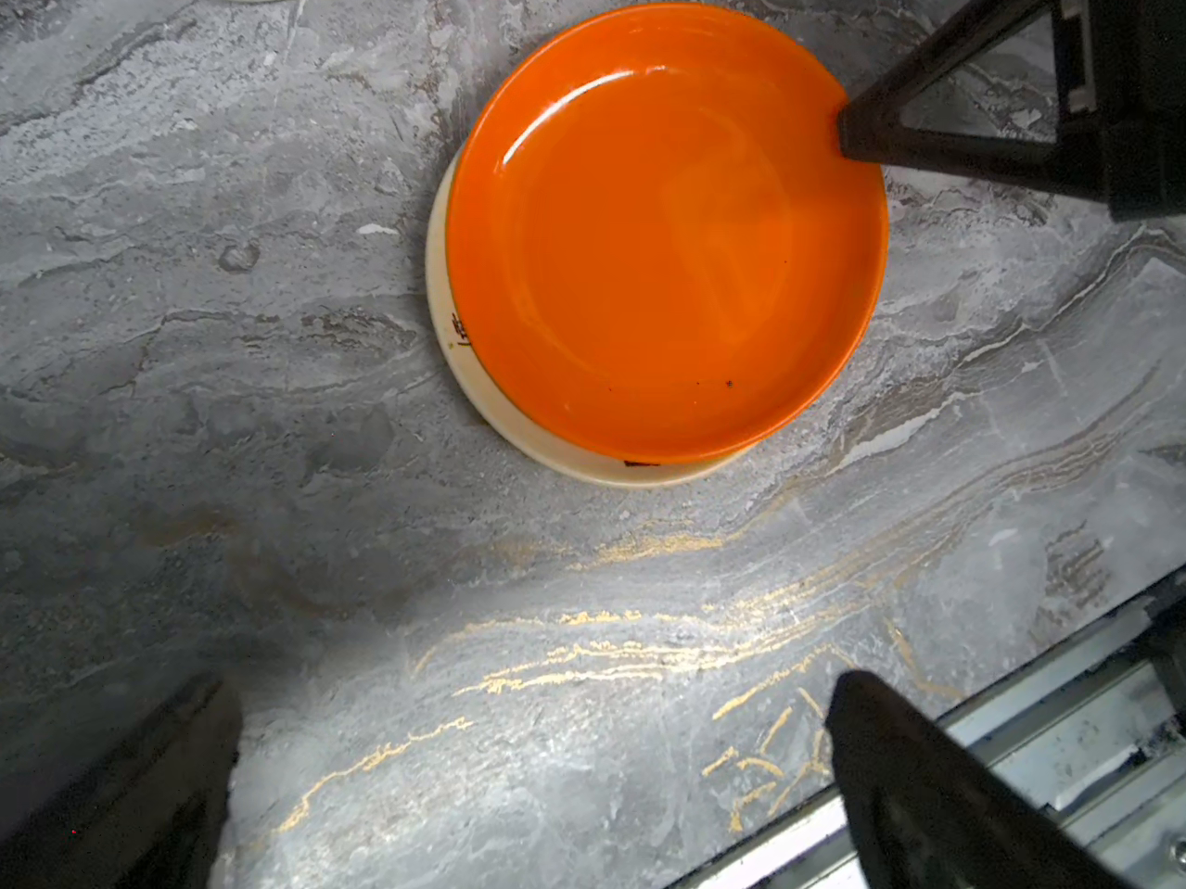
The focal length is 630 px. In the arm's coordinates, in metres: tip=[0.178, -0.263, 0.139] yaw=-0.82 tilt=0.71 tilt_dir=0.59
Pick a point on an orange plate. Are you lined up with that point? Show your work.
Orange plate: at (665, 222)
Where the gripper would land if it went straight down: (481, 607)
Error right in the picture ≈ 0.069 m
Error up in the picture ≈ 0.134 m
Picture right, in the arm's axes = (cos(yaw), sin(yaw)) = (cos(-0.82), sin(-0.82)) = (0.682, -0.731)
Picture up, in the arm's axes = (-sin(yaw), cos(yaw)) = (0.731, 0.682)
Move = error right × picture right + error up × picture up = 0.069 × (0.682, -0.731) + 0.134 × (0.731, 0.682) = (0.145, 0.041) m
New position = tip + move = (0.178, -0.263) + (0.145, 0.041) = (0.323, -0.222) m
Length of the move = √(0.145² + 0.041²) = 0.151 m
Lined up (within 0.02 m)? 0.151 ≥ 0.02, so no
